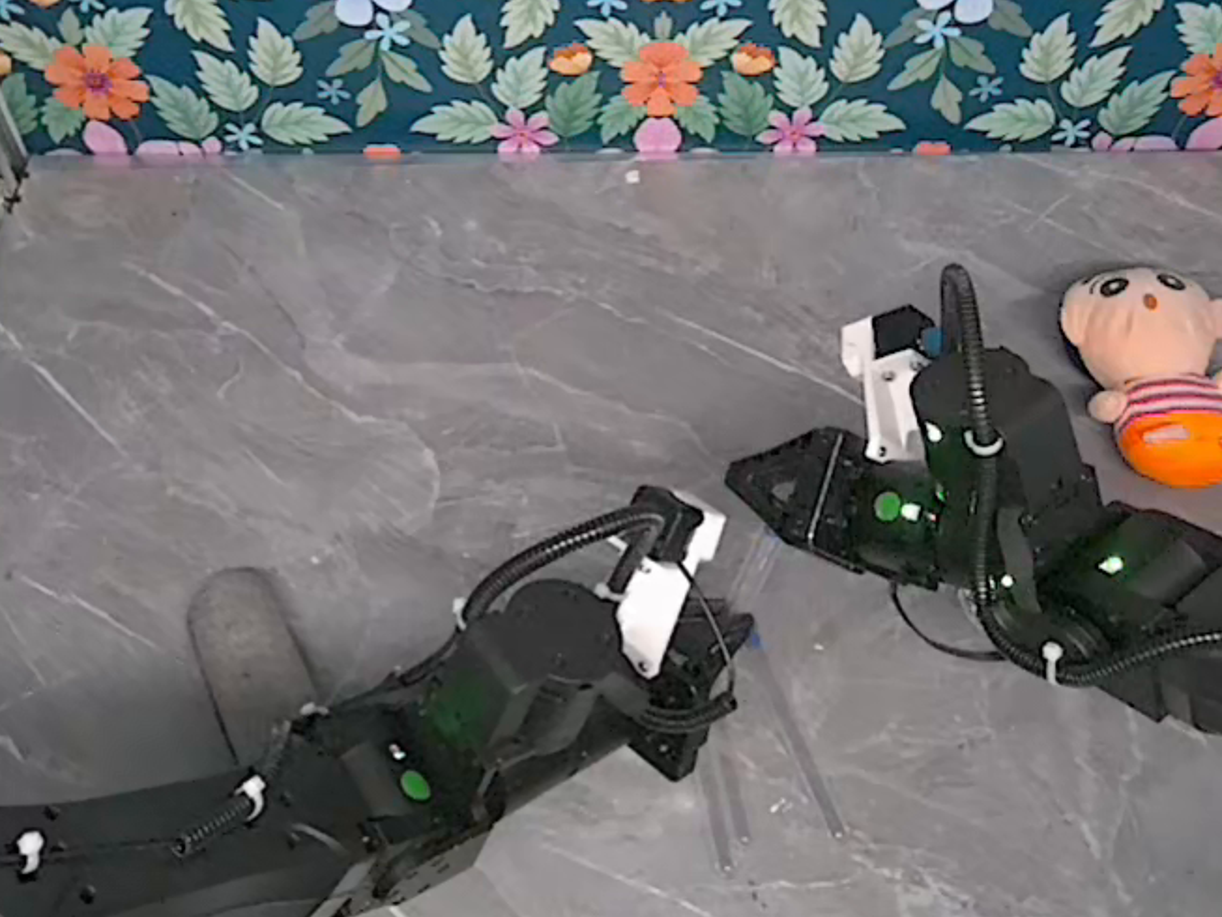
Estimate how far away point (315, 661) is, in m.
0.933
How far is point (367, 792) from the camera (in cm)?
60.1
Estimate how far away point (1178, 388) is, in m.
1.001
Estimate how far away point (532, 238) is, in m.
1.172
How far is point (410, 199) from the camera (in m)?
1.199
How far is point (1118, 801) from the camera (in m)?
0.875
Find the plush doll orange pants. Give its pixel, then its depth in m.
(1174, 446), 0.975 m
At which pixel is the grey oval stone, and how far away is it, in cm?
(247, 646), 91.0 cm
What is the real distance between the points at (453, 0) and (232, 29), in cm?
19.0
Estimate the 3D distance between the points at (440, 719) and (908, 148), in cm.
78.8
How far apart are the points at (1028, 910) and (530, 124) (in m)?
0.741
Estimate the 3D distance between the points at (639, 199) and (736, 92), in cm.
13.0
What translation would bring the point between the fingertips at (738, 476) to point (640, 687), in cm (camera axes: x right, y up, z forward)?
-6.3, -9.2, -11.8
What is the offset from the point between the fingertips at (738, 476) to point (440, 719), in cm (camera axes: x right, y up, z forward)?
-15.8, -8.8, -18.1
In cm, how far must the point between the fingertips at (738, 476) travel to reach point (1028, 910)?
32.0
